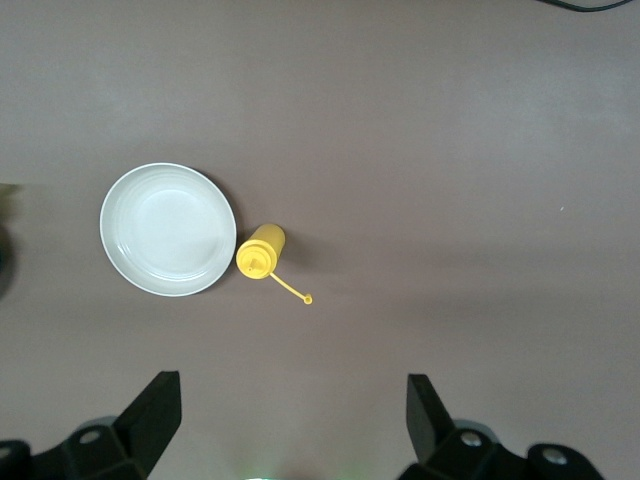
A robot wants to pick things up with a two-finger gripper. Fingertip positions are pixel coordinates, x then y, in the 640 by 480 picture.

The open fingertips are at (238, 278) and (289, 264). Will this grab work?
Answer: Yes

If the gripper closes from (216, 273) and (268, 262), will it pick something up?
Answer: No

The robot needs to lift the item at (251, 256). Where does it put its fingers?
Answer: [[232, 255], [283, 260]]

